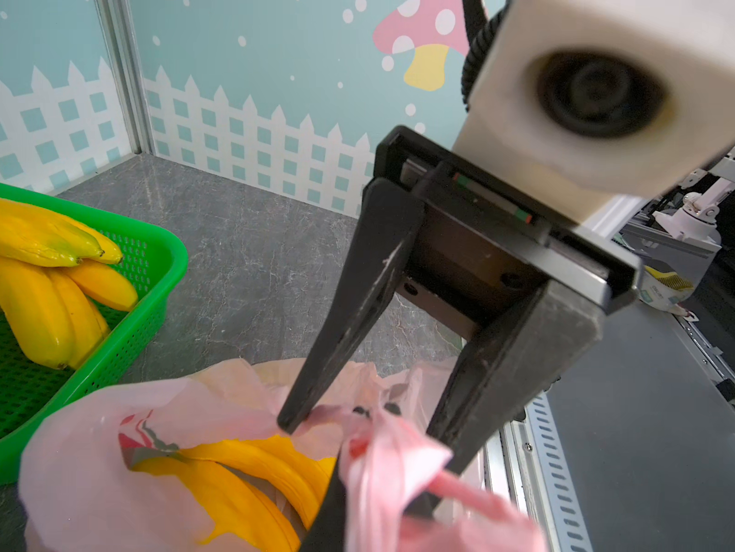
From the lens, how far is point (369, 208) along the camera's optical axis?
0.10 meters

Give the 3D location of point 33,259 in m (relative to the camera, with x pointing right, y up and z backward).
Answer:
(-0.300, 0.014, -0.284)

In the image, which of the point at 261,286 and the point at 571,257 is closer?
the point at 571,257

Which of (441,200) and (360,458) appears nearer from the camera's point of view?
(360,458)

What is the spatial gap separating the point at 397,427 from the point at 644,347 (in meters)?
0.74

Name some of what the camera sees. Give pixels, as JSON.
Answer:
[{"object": "yellow banana", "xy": [231, 502]}]

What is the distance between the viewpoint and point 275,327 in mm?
436

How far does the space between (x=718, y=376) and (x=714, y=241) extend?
29.88 inches

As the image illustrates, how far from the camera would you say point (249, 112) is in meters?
0.64

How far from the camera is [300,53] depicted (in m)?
0.56

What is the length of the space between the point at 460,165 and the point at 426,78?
0.53 metres

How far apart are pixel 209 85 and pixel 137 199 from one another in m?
0.26

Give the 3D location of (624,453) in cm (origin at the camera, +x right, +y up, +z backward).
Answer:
(35.0, -22.6, -41.6)

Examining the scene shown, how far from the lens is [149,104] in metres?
0.67

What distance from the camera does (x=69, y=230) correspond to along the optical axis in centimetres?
31.9

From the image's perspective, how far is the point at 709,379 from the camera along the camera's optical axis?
0.56 metres

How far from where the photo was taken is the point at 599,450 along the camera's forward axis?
1.354 feet

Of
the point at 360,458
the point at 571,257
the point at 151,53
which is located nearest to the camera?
the point at 360,458
